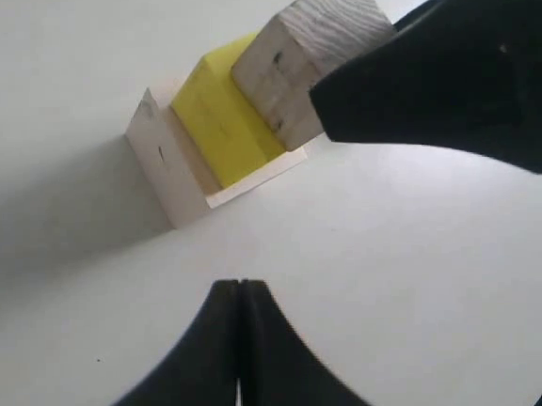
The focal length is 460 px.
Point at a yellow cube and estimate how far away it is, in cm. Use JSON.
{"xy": [235, 141], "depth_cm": 23.3}
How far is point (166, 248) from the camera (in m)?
0.330
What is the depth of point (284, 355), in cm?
8.1
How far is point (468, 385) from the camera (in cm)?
40.7
